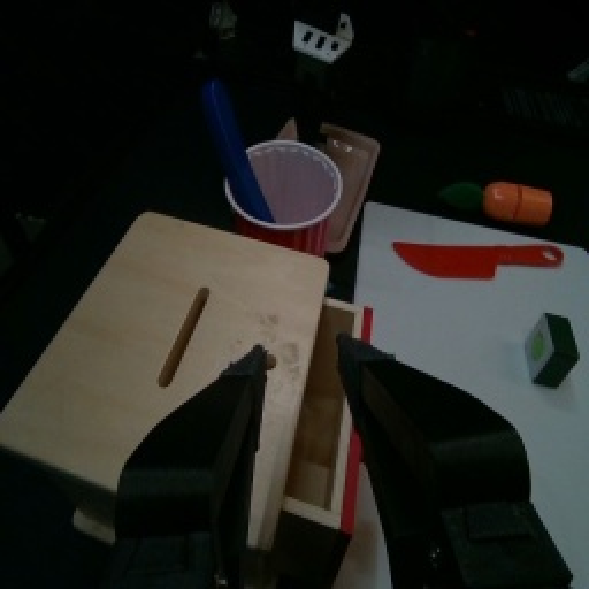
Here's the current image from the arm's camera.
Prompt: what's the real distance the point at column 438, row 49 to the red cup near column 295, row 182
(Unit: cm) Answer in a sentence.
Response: I get 33.8cm.

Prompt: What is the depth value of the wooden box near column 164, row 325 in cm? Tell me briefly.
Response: 21.0cm from the camera.

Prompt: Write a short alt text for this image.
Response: A robot gripper above a wooden box with an open drawer, beside a white board holding a red knife.

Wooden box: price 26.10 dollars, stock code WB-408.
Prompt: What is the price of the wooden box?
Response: The wooden box is priced at 26.10 dollars.

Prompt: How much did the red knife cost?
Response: The photo doesn't show what the red knife cost, so I can't tell.

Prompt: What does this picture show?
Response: A dark gripper is held over a wooden box with a partly open drawer, with a cup, a toy-like carrot, a red knife and a small green and white box nearby on a dimly lit surface.

